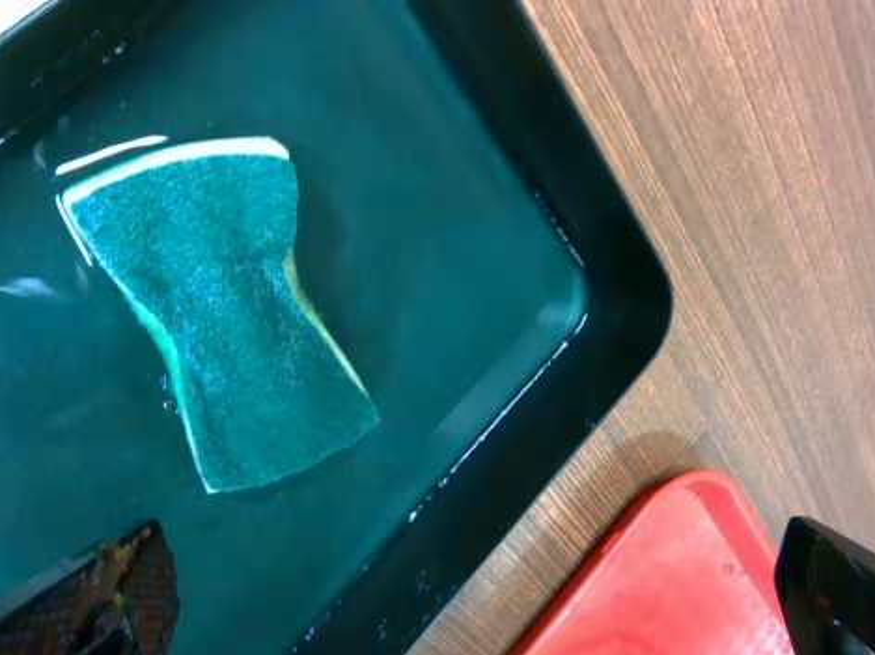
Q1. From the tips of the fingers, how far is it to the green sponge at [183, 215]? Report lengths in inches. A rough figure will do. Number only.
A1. 4

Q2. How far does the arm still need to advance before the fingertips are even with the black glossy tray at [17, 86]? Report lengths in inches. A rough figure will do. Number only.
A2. 3

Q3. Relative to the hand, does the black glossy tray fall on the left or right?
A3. left

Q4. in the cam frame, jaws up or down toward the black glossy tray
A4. up

